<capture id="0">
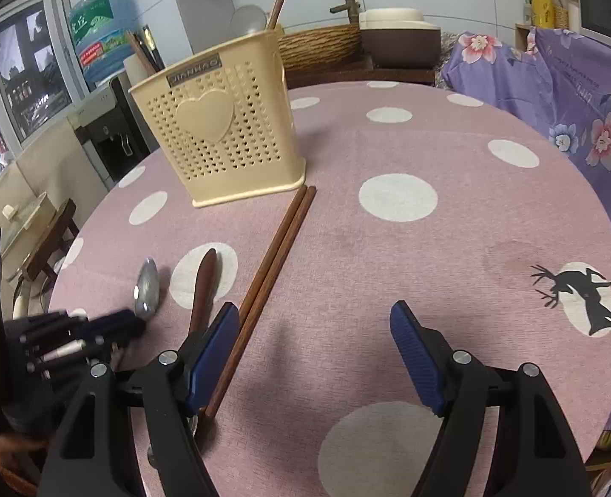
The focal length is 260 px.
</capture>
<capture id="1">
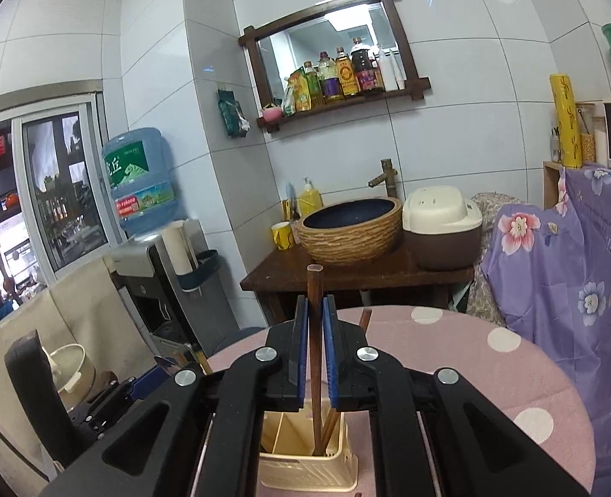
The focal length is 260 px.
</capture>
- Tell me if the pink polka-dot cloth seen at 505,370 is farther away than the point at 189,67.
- No
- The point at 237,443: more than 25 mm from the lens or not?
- Yes
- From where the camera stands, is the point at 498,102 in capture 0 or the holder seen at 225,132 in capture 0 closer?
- The closer one is the holder seen at 225,132 in capture 0.
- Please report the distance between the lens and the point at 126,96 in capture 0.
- Roughly 620 mm from the viewpoint.
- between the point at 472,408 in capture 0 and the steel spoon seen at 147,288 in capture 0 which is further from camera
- It's the steel spoon seen at 147,288 in capture 0.
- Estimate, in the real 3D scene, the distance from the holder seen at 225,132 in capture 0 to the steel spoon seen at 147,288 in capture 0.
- It's about 148 mm.
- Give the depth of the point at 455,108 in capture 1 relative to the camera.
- Maybe 818 mm.
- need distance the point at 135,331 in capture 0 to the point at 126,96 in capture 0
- It comes to 882 mm.
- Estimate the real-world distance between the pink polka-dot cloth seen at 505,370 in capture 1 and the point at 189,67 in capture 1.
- ~1235 mm
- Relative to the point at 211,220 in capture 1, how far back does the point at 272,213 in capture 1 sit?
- The gap is 237 mm.
